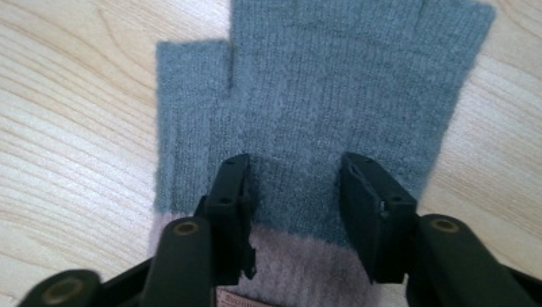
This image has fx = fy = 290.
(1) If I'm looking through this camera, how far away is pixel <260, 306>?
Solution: Roughly 3.7 in
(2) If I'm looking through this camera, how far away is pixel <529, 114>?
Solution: Roughly 4.3 in
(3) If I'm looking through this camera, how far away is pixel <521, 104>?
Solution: Roughly 4.3 in
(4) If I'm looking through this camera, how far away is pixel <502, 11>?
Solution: Roughly 4.3 in
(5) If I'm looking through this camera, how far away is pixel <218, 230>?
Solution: Roughly 2.7 in
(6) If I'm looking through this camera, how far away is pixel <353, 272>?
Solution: Roughly 3.7 in
